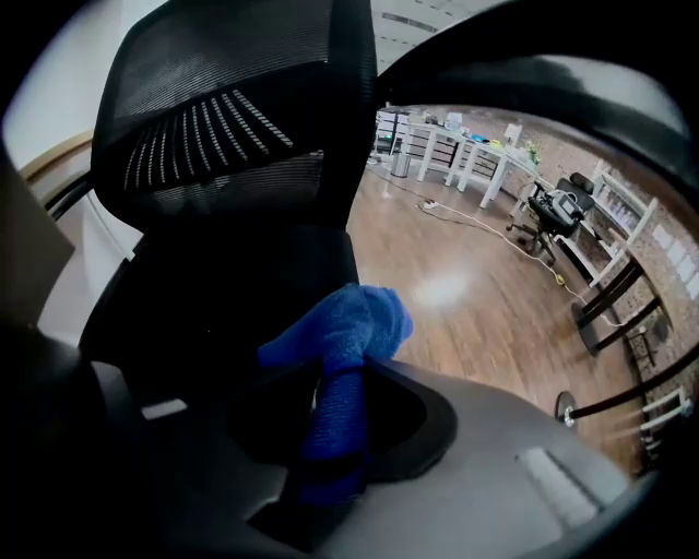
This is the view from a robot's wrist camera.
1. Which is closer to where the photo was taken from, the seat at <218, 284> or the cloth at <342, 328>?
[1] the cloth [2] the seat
1
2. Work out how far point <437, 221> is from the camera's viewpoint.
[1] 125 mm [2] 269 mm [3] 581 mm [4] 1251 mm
4
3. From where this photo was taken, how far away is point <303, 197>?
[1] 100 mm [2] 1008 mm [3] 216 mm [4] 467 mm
3
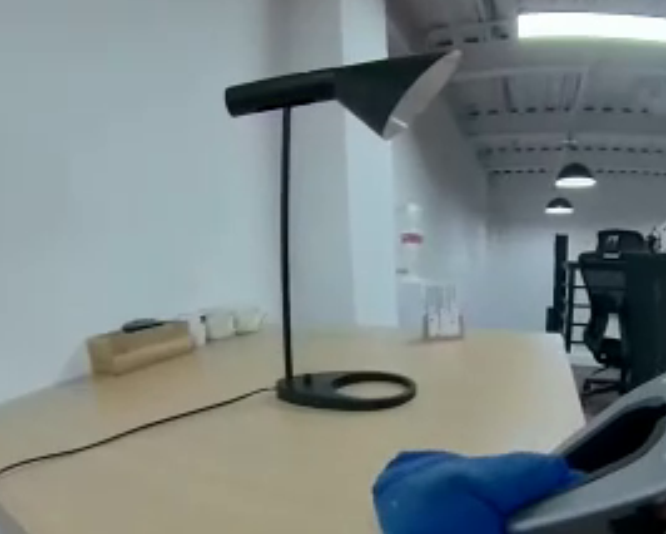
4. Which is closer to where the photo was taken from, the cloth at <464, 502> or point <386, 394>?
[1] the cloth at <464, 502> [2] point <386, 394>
1
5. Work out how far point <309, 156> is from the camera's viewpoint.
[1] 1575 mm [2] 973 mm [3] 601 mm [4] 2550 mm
1
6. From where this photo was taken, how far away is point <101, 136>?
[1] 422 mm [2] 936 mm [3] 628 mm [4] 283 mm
2
